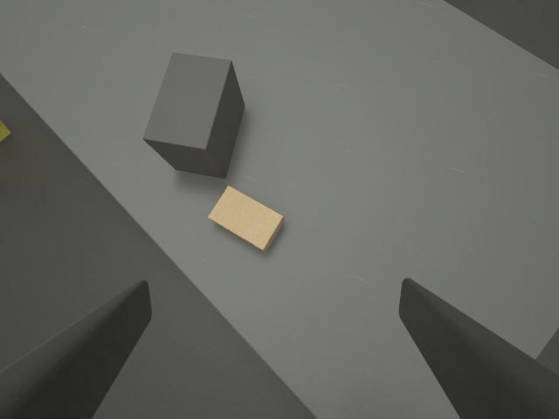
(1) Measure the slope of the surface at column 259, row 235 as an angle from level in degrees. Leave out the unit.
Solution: 0
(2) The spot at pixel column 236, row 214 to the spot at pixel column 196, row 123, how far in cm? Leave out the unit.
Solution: 11.7
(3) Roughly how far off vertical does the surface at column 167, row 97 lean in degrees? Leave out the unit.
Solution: 90
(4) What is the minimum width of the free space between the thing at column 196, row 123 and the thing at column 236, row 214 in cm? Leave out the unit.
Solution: 2.2
